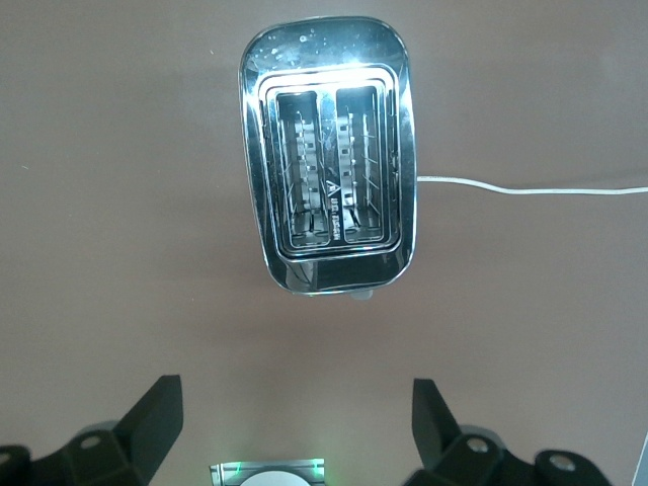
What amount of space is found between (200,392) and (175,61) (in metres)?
0.49

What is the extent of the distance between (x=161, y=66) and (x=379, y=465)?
0.71m

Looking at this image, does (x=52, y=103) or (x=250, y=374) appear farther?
(x=250, y=374)

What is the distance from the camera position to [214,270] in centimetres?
56.8

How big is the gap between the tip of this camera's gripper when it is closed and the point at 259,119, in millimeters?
249

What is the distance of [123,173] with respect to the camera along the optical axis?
1.721 ft

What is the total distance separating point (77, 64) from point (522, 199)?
2.024 ft

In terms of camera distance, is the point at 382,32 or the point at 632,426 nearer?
the point at 382,32

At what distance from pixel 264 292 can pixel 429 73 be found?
14.81 inches

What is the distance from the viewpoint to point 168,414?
0.453ft

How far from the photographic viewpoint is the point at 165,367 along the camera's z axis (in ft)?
2.00

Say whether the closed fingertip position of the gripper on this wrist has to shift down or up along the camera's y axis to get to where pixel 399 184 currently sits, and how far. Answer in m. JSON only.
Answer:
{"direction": "up", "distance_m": 0.115}

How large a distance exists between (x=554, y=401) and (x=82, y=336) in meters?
0.77

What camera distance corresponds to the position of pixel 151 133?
1.677ft

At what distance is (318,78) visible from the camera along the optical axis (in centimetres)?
33.0

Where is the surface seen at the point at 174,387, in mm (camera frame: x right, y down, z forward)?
(-57, 53, 145)

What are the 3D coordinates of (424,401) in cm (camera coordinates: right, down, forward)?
(3.3, 5.2, 13.0)

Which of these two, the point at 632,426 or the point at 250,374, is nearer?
the point at 250,374

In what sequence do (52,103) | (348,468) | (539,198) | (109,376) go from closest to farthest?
(52,103) < (539,198) < (109,376) < (348,468)

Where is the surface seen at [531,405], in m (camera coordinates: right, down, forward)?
(0.348, 0.274, 0.661)

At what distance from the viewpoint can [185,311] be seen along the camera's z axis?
58.4cm

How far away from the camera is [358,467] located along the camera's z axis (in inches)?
26.91

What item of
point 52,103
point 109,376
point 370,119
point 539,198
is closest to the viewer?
point 370,119

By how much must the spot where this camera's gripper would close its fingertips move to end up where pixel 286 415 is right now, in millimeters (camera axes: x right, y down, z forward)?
(-56, 223, 481)

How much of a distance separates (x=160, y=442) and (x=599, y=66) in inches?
25.07

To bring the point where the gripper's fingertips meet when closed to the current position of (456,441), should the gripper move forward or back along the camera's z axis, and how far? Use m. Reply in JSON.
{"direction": "back", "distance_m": 0.055}

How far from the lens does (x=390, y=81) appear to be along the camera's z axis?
1.093ft
